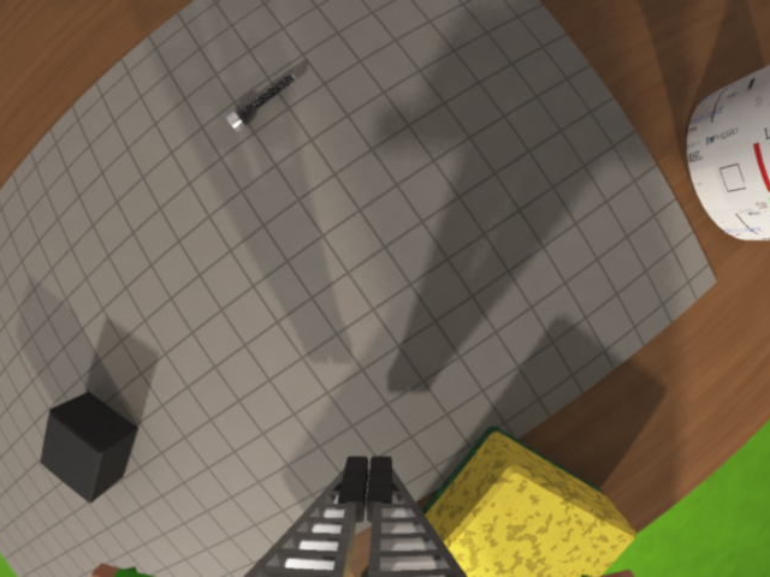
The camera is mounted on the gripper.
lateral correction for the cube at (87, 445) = left
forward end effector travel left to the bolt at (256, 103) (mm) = 17
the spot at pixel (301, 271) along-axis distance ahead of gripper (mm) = 23
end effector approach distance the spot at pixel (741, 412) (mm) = 21
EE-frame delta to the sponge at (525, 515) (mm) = right by 54, down by 12 and back by 19
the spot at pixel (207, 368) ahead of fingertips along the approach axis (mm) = 24
